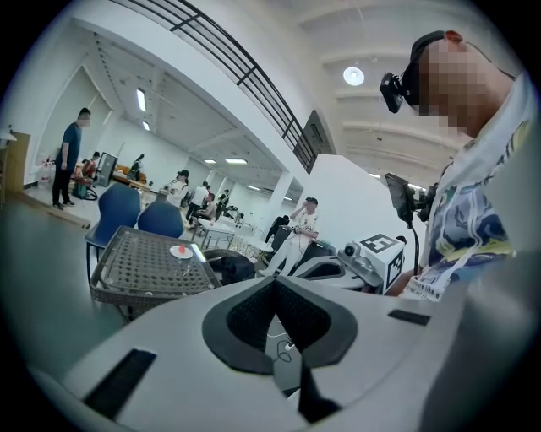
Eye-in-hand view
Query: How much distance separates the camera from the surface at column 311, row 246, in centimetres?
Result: Looks like 237.1 centimetres.
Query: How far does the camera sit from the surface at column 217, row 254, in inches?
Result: Depth: 43.1 inches.
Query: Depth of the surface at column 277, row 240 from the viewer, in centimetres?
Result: I'd say 292.7 centimetres.
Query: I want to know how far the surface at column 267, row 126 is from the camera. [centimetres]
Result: 220.1 centimetres from the camera.
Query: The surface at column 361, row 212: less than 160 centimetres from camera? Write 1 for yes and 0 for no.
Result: 0
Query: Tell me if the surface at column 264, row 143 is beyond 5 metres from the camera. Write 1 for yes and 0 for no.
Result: 0
